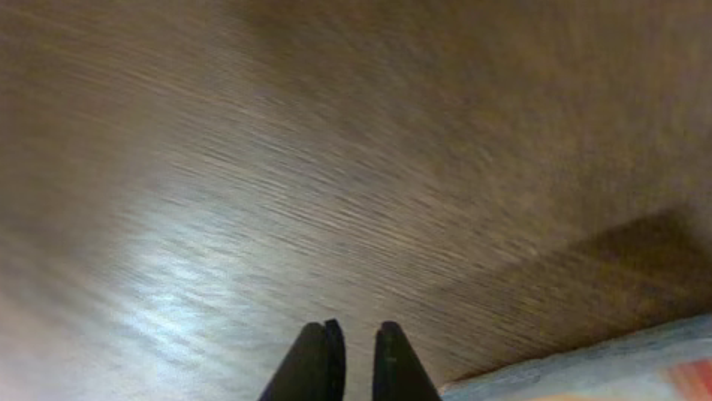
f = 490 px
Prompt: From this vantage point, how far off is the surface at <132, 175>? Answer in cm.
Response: 17.3 cm

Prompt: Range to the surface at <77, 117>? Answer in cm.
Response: 17.9 cm

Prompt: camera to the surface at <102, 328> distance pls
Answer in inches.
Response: 7.8 in

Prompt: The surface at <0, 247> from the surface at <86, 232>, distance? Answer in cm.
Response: 6.4 cm

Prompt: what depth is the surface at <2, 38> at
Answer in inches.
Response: 7.5 in

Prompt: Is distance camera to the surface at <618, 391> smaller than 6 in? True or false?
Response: True

